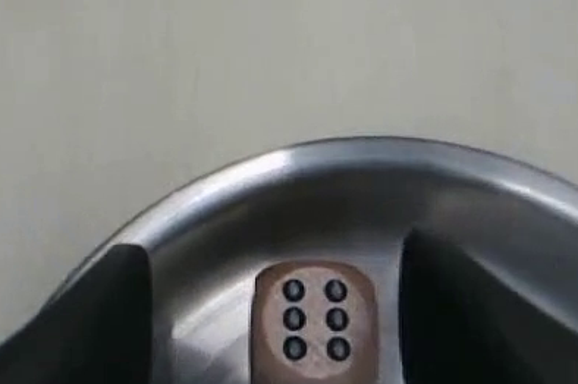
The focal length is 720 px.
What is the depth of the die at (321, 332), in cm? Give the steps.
Physical size: about 2.9 cm
Edges: (251, 332), (377, 332)
Size in pixels = 377 - 251 = 126 px
Distance from the camera = focal length * physical size / size in pixels = 720 * 2.9 / 126 = 16.6 cm
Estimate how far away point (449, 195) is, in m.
0.180
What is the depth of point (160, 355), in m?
0.192
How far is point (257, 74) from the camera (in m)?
0.228
